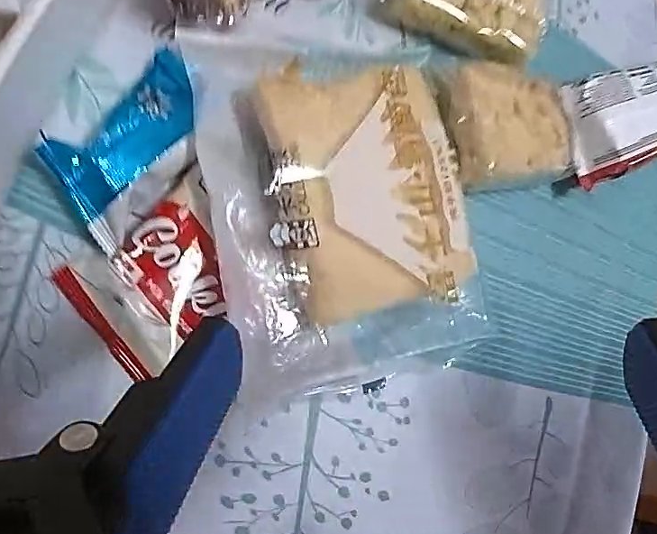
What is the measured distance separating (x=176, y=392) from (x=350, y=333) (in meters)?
0.155

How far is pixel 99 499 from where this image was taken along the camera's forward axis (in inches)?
2.93

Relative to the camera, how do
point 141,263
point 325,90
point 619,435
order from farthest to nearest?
point 619,435, point 325,90, point 141,263

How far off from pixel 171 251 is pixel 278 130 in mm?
66

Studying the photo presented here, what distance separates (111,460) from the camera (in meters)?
0.079

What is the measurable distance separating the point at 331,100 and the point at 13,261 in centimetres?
15.9

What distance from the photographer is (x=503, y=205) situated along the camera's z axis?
30.9 cm

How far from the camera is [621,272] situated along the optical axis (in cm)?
33.8

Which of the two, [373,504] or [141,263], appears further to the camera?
[373,504]

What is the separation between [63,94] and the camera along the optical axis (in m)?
0.222

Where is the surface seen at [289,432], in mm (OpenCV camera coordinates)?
(-20, 77, 250)

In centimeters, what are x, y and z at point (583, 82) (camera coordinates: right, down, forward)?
(14.8, -10.6, 28.9)

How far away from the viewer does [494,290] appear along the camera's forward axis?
29.9 centimetres

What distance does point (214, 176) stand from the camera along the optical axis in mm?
220

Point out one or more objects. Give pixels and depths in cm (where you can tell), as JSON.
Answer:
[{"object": "square rice cake", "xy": [504, 124], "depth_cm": 27.4}, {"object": "blue wrapper", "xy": [132, 133], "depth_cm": 21.3}, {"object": "clear-wrapped sandwich pack", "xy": [360, 199]}, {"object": "teal mat", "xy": [574, 286], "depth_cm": 32.1}, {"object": "red cola-print packet", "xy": [169, 278], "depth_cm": 21.2}]

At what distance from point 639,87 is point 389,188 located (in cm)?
19.6

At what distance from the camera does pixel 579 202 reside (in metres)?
0.331
